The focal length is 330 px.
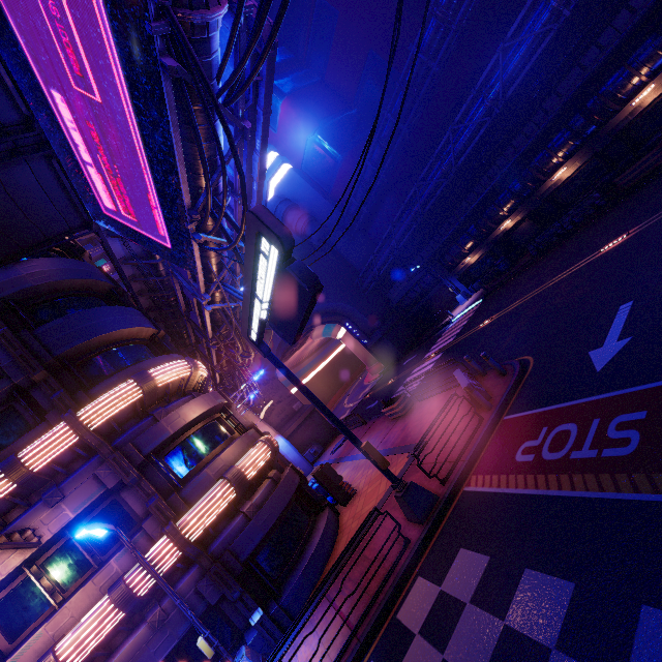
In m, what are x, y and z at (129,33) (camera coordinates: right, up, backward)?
(-3.57, 5.28, -5.88)

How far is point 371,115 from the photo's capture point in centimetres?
4122

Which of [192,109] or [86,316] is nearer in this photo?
[192,109]

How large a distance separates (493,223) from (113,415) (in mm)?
29057

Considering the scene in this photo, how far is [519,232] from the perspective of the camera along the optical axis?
26.8 metres

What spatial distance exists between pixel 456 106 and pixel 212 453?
39.5 m

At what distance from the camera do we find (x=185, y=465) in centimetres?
1197

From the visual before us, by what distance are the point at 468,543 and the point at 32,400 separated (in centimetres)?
1391

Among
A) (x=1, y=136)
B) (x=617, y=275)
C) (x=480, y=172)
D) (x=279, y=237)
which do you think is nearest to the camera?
(x=279, y=237)

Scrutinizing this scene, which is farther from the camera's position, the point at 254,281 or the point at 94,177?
the point at 94,177

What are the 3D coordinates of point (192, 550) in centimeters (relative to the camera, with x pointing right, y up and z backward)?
(-415, -660, -995)

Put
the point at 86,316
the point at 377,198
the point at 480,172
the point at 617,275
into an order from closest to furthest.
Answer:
the point at 617,275 → the point at 86,316 → the point at 480,172 → the point at 377,198

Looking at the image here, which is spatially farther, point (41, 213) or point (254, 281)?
point (41, 213)

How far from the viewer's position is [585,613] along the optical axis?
4406 millimetres

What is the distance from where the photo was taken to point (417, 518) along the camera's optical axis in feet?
28.9

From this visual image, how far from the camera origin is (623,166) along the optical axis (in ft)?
64.8

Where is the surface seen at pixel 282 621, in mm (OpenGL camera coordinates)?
(-1470, -8868, -10117)

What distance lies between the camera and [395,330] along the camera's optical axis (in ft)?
135

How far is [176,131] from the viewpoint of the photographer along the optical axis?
7.47 m

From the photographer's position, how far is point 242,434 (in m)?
13.8

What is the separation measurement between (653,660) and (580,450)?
362cm

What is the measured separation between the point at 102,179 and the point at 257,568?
13189mm

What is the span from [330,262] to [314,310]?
23.3 feet
